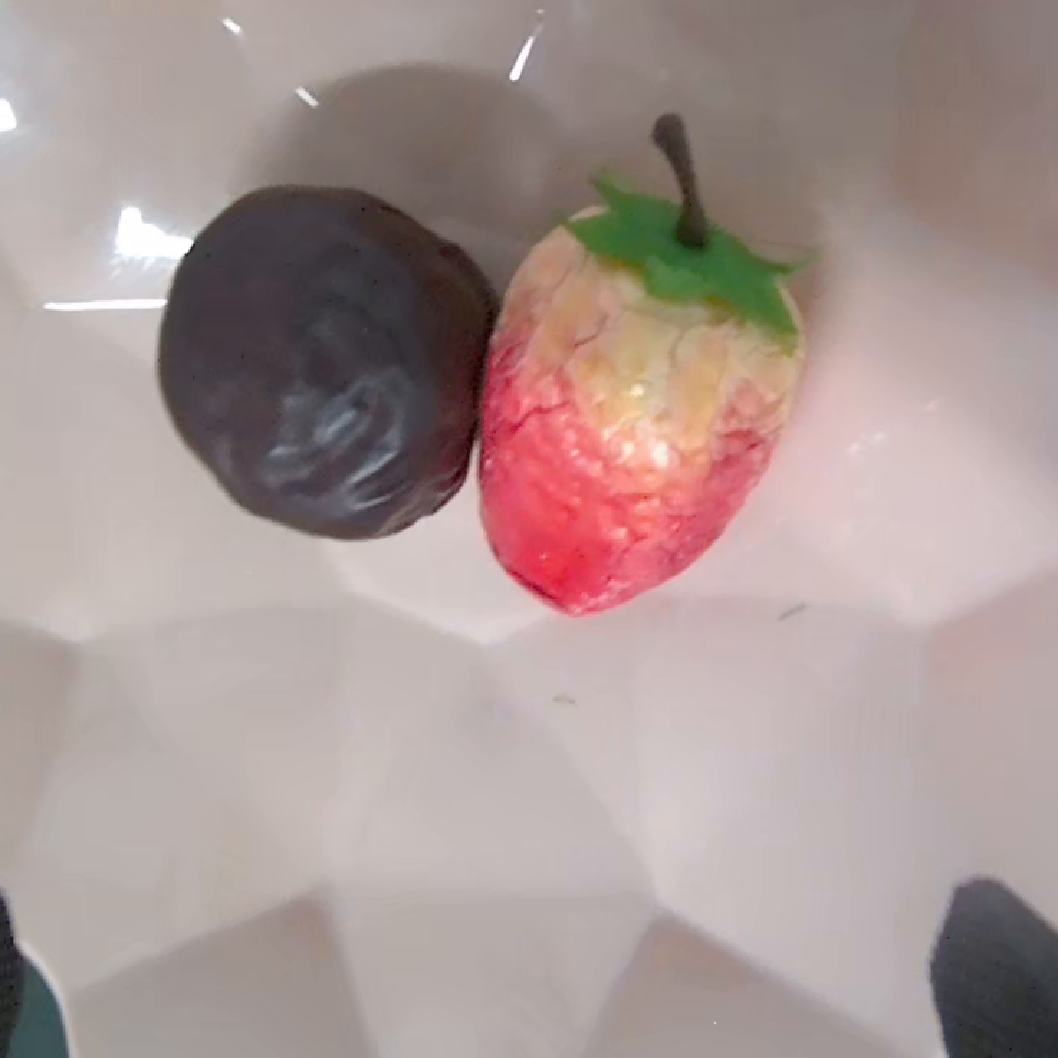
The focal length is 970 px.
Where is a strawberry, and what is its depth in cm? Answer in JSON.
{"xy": [633, 424], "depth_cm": 14.4}
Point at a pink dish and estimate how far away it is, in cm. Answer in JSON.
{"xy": [545, 900], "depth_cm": 17.8}
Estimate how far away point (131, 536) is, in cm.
20.4
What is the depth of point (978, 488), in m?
0.150
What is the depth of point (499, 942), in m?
0.177
